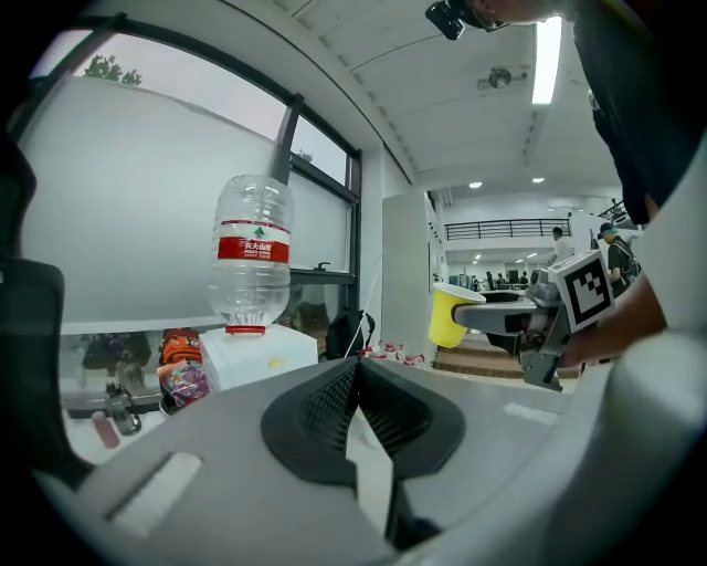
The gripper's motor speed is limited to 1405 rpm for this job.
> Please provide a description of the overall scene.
The view shows a bright indoor space with white walls, large windows on the left and a railed upper level in the background. A large clear water bottle stands upside down on a white unit near the windows, while a gripper with a black and white marker holds a yellow container on the right. Several people are visible in the distance.
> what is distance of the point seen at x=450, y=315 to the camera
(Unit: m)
roughly 0.19 m
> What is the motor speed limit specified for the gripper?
1405 rpm.
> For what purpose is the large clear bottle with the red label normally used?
Storing and supplying drinking water.
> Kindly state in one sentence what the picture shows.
The picture shows a wide-angle view from a gripper in a white-walled room, with an inverted water bottle by the windows and another gripper holding a yellow container.
